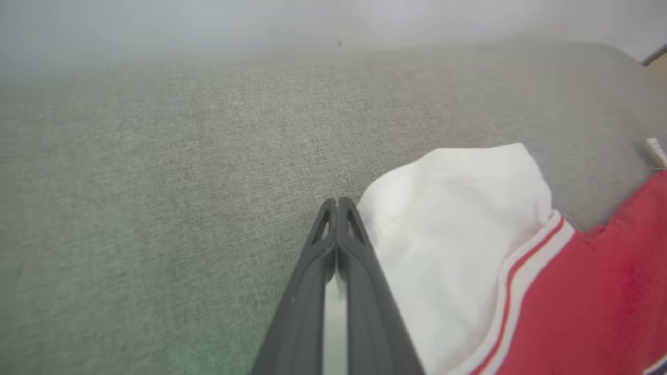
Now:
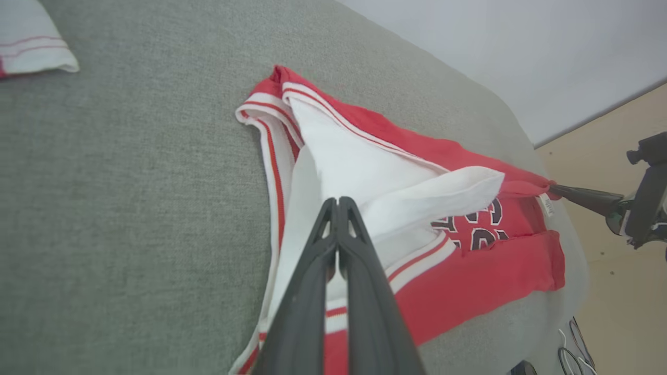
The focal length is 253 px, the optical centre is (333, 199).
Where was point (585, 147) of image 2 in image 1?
out of view
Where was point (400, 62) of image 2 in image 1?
[486, 142]
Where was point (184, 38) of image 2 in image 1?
out of view
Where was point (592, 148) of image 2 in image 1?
out of view
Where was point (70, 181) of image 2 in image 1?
out of view
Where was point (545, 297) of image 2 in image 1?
out of view
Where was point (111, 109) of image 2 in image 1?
out of view
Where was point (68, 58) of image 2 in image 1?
out of view
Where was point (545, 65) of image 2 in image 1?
out of view
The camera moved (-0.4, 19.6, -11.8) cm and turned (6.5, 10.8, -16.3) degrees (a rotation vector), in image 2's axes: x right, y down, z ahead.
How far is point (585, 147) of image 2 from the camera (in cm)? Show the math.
Match in image 1: out of view, so can't triangulate
Depth: about 106.7 cm
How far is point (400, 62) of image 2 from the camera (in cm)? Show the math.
Match in image 1: (486, 142)
Lens distortion: small
Without the rotation = (486, 142) rotated by (-6.5, -10.8, 16.3) degrees = (431, 209)
Shift in y = 209 - 62 = 147 px
Pixels from centre = 209 - 199 = 10 px
Depth = (focal length * move down - pixels from centre * move ahead) / shift = (253 * 19.6 - 10 * (-11.8)) / 147 = (4958.8 - (-118)) / 147 = 5076.8 / 147 = 34.5 cm
